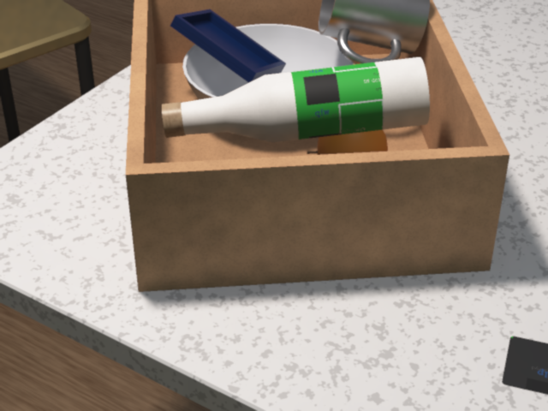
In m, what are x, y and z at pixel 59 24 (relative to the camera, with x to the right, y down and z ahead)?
(-0.386, -0.326, 1.786)

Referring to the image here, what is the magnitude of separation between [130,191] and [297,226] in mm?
138

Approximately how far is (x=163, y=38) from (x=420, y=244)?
0.44 meters

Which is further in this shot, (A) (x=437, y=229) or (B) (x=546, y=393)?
(A) (x=437, y=229)

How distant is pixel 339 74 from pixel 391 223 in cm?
14.2

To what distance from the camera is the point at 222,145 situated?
3.289 feet

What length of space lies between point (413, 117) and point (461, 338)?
20.0 cm

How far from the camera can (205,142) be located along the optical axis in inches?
39.61

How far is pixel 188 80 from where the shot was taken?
993 millimetres

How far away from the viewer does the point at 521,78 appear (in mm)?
1116

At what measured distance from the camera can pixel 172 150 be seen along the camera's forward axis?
99.5cm

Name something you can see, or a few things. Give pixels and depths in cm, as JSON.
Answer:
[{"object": "tray", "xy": [228, 44], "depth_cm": 104.6}, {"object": "mug", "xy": [374, 25], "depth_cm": 95.9}]

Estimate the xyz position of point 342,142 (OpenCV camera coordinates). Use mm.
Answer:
(62, -57, 898)

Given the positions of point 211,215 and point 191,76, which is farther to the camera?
point 191,76

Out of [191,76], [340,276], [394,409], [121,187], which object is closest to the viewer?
[394,409]

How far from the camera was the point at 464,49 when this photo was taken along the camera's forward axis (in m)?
1.17

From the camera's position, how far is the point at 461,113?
0.87m

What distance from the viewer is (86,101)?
1077 millimetres
